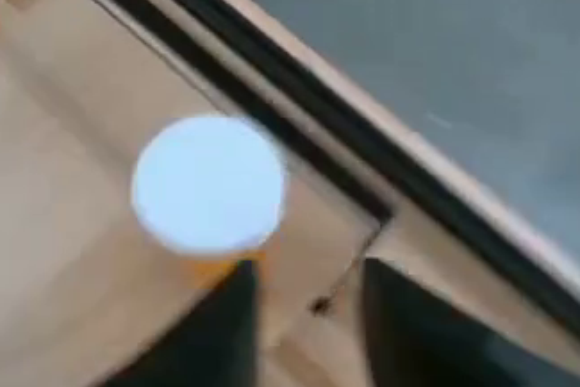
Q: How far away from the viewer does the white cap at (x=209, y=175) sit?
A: 6.7 inches or so.
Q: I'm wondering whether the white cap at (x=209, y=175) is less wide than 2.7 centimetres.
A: Nope.
